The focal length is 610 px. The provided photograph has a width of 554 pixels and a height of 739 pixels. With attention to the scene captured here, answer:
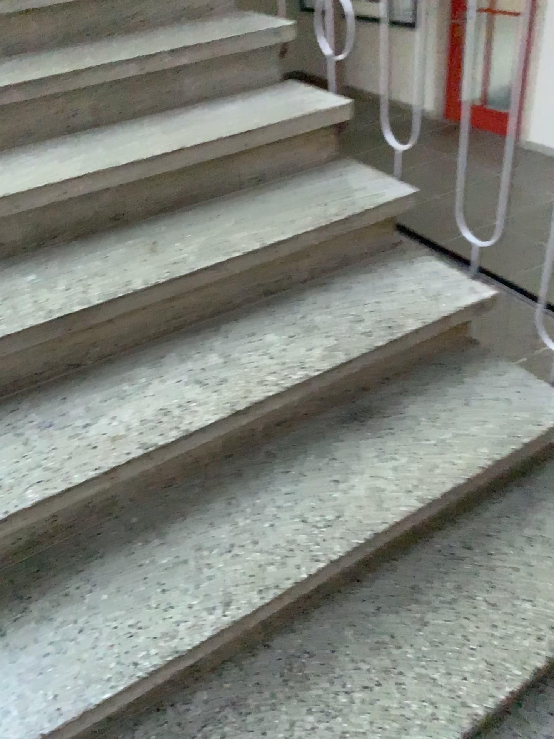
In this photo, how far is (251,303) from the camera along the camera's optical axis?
1.54 meters

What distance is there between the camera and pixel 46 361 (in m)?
1.33

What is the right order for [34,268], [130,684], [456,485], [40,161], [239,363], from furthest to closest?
[40,161], [34,268], [239,363], [456,485], [130,684]

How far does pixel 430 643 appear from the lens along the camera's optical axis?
1138 millimetres

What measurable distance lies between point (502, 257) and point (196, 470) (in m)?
3.63

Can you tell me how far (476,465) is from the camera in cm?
127

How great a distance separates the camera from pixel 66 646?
1.04 metres

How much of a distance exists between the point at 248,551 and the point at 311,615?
0.19 m

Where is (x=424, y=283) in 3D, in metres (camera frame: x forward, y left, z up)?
(1.56, -0.38, 0.20)

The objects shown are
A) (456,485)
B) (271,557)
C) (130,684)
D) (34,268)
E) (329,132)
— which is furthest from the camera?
(329,132)

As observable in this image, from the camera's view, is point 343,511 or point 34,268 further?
point 34,268

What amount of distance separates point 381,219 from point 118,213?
68 centimetres

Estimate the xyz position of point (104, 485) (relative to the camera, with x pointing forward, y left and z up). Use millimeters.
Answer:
(1182, 330, -237)

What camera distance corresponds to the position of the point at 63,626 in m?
1.07

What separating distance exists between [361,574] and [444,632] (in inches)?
7.5

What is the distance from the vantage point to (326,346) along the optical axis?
1377mm

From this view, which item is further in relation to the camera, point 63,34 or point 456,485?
point 63,34

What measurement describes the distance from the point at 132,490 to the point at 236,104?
1162mm

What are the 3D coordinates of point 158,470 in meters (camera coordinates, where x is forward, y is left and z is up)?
(1.25, 0.24, -0.22)

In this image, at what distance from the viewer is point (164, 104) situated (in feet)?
5.79

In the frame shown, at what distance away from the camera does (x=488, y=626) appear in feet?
3.79

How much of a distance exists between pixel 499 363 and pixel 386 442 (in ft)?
1.26

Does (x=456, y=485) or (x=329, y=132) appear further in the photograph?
(x=329, y=132)
